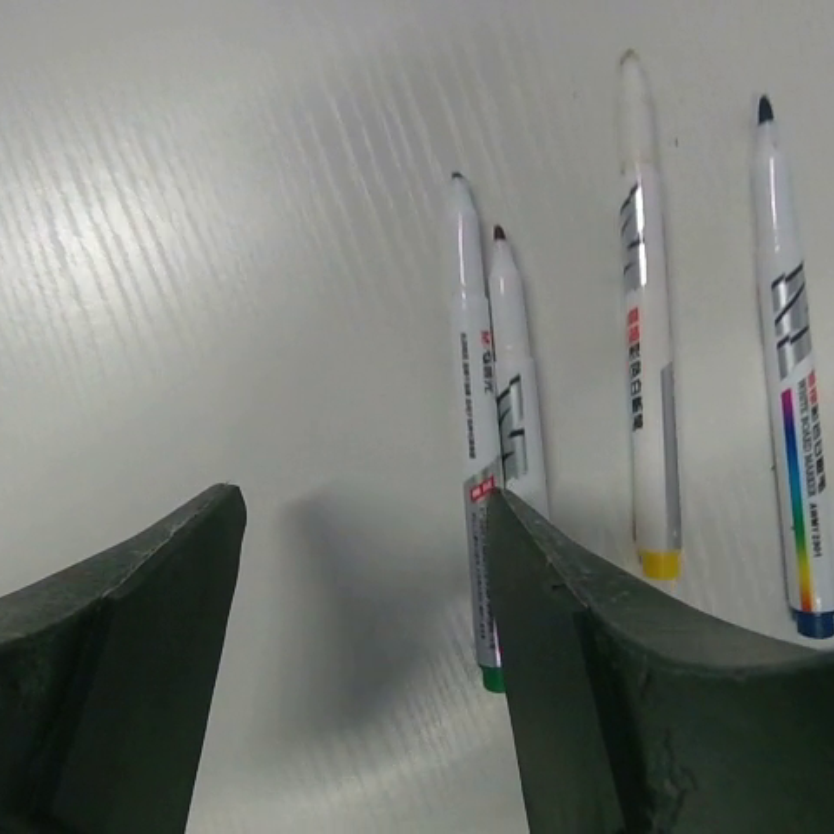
If the photo were rotated 180 degrees, would the green cap located at [487, 676] be to the right or left of the pen located at [784, 311]?
right
To shift a zoomed-in viewing window from the green cap located at [487, 676] over to the pen located at [784, 311], would the window move right or left?
right
If the photo were read like a map with north at the top, which of the pen located at [784, 311] or the green cap located at [487, 676] would be further south?
the green cap
